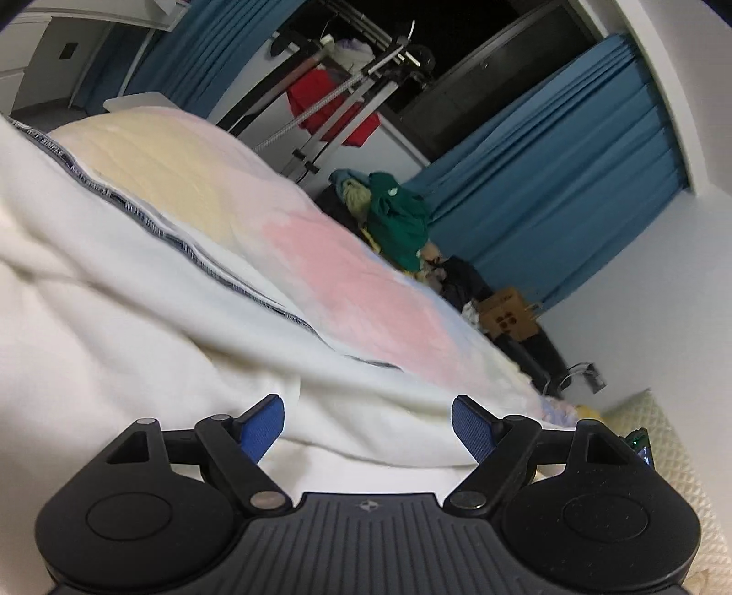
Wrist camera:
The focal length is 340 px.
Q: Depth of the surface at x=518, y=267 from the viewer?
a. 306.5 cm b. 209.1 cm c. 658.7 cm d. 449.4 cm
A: b.
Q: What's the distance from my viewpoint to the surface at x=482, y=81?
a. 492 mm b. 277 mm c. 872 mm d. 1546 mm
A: d.
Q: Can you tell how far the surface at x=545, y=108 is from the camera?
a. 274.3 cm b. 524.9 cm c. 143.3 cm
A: c.
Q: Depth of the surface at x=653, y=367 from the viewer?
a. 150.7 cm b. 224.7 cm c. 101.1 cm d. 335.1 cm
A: a.
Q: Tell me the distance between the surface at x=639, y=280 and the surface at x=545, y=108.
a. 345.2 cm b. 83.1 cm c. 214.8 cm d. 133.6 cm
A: d.
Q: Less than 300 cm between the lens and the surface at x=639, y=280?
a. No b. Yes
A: b.
